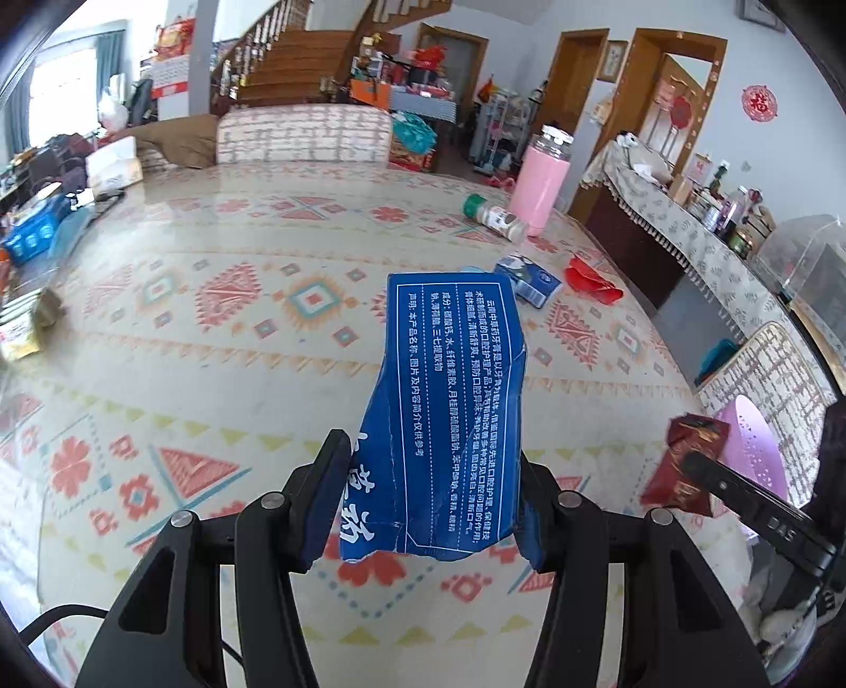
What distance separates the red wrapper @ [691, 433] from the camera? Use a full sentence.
The red wrapper @ [691, 433] is at a depth of 16.8 centimetres.

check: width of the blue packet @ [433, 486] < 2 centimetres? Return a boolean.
False

